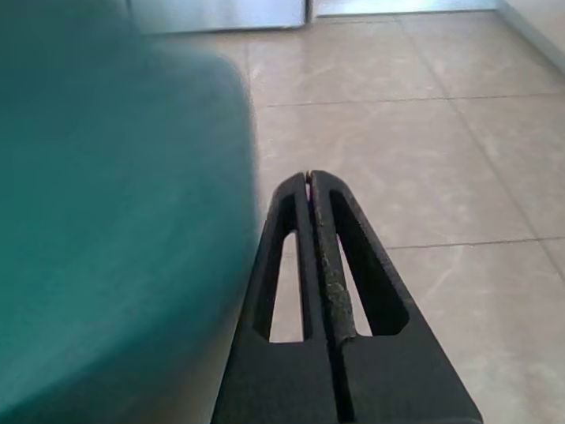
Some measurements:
| 3D dist the surface at [480, 72] to the surface at [396, 83] | 0.3 metres. |
| closest to lens, the surface at [436, 58] or the surface at [449, 234] | The surface at [449, 234]. |
| the surface at [528, 261] camera depth | 1.1 metres. |
| the surface at [390, 50] depth value | 1.8 metres. |
| camera-to-surface at [396, 83] distance | 1.7 metres. |
| the surface at [480, 72] camera range | 1.7 metres. |
